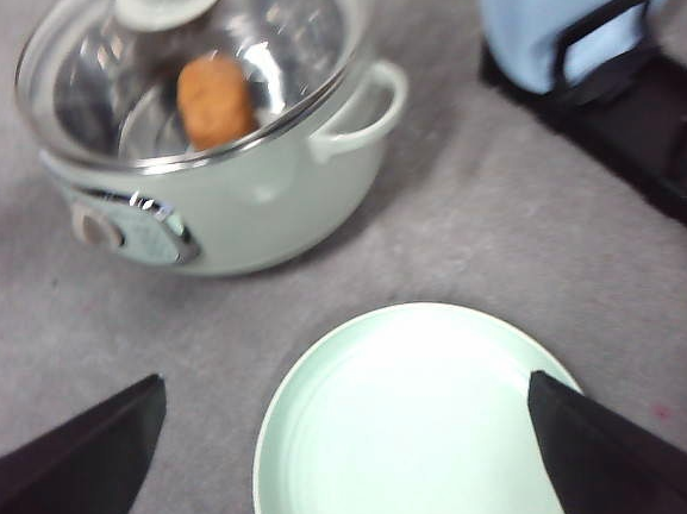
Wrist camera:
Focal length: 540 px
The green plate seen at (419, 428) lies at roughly 13.0in from the camera.
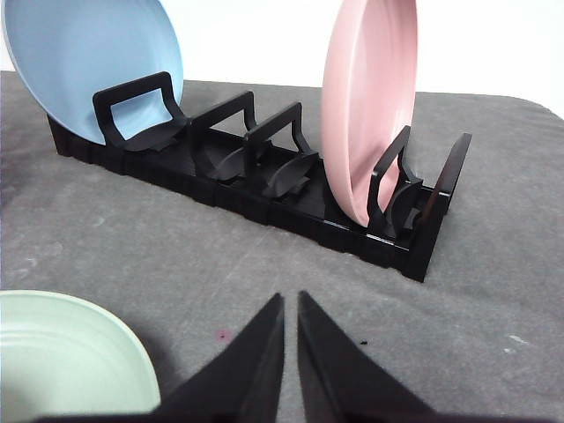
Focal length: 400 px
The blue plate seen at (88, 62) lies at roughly 16.5in from the camera.
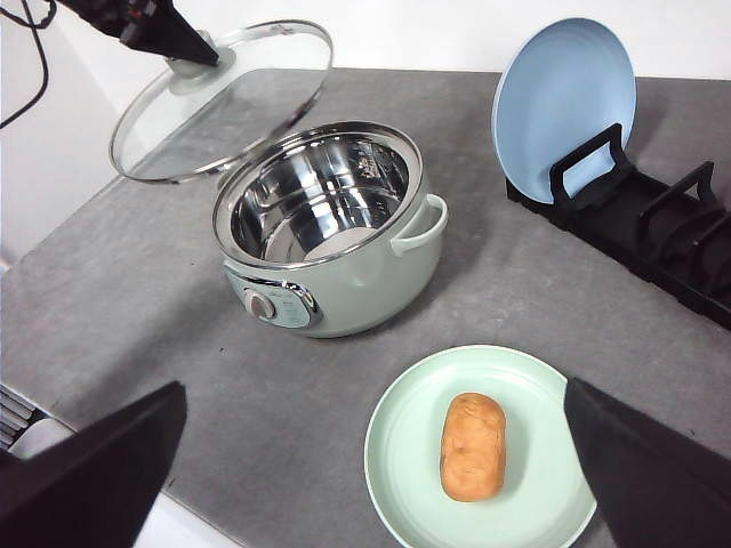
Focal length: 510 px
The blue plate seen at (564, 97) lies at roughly 23.7in from the camera.
